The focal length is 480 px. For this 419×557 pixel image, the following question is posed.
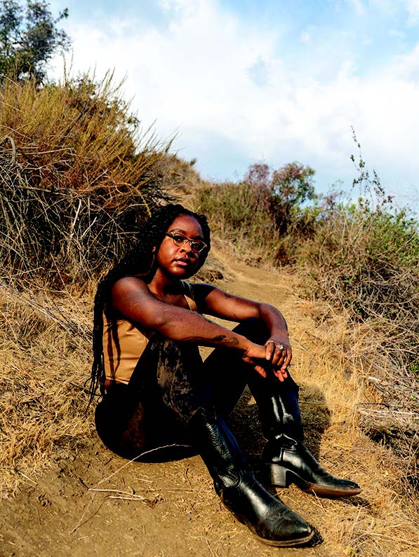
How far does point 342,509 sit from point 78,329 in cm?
226

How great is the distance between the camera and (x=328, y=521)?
2.35 m

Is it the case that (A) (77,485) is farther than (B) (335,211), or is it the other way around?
(B) (335,211)

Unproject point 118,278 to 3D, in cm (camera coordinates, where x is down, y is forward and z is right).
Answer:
(0, 250, -47)

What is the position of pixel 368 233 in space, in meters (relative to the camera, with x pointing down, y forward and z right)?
(-0.58, 6.30, 2.07)

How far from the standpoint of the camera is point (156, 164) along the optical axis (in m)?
5.62

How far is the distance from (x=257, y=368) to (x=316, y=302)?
378 centimetres

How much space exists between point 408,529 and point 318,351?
2.48 meters

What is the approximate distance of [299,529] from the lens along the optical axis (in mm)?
1994

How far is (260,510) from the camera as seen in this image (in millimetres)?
2037

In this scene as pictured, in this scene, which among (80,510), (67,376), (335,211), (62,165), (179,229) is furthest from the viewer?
(335,211)

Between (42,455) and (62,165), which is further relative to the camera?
(62,165)

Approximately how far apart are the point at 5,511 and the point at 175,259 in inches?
54.7

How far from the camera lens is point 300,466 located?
96.4 inches

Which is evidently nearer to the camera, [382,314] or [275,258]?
[382,314]

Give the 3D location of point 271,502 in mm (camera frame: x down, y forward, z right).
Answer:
(947, 2051, 261)

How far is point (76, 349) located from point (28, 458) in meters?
1.19

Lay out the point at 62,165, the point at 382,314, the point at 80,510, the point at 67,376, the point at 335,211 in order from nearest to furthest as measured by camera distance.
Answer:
1. the point at 80,510
2. the point at 67,376
3. the point at 62,165
4. the point at 382,314
5. the point at 335,211

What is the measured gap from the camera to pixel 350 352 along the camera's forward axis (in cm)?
491

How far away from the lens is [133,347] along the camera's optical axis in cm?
243

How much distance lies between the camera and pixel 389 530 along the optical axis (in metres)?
2.44

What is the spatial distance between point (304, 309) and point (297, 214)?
129 inches

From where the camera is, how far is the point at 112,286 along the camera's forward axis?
2.45 metres
